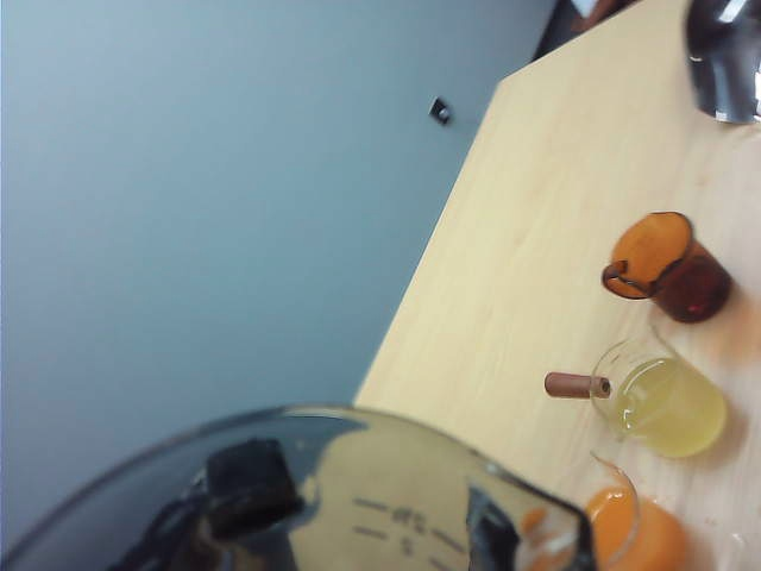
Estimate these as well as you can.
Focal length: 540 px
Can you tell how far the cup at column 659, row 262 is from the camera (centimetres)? around 37.9 cm
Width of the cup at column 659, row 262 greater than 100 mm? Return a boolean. false
